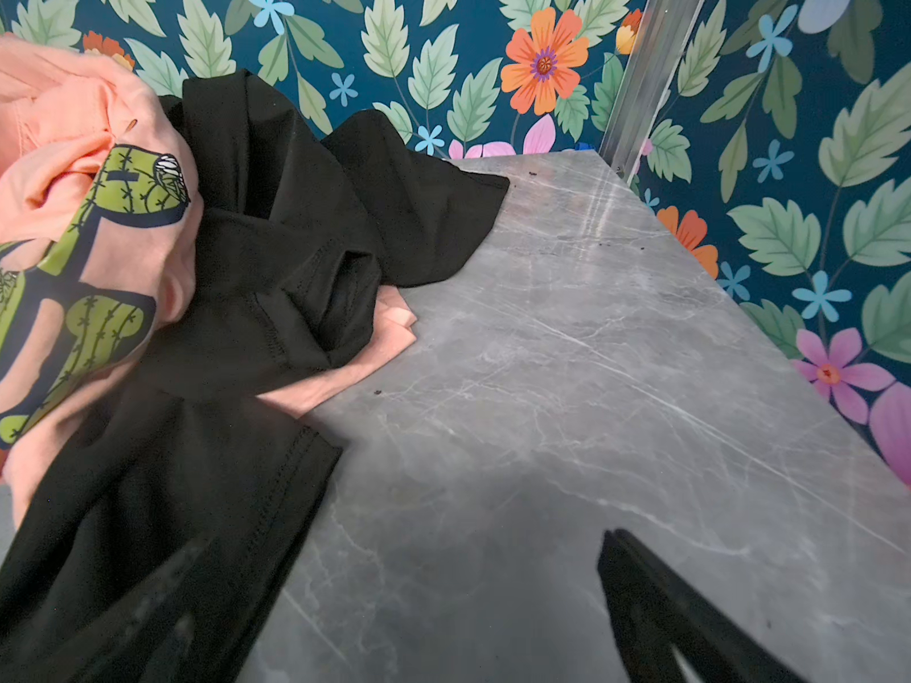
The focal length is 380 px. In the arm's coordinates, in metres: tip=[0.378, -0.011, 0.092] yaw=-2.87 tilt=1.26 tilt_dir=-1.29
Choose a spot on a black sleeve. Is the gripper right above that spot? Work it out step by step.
Black sleeve: at (169, 533)
Going straight down, the gripper lands at: (411, 618)
Error right in the picture: about -0.098 m
Error up in the picture: about 0.025 m
Picture right, in the arm's axes = (cos(yaw), sin(yaw)) = (cos(-2.87), sin(-2.87)) = (-0.963, -0.268)
Picture up, in the arm's axes = (-sin(yaw), cos(yaw)) = (0.268, -0.963)
Move = error right * picture right + error up * picture up = -0.098 * (-0.963, -0.268) + 0.025 * (0.268, -0.963) = (0.101, 0.002) m
Goal = tip + move = (0.378, -0.011) + (0.101, 0.002) = (0.479, -0.009) m
Distance to move = sqrt(0.101^2 + 0.002^2) = 0.101 m
Lined up (within 0.02 m)? 0.101 >= 0.02, so no
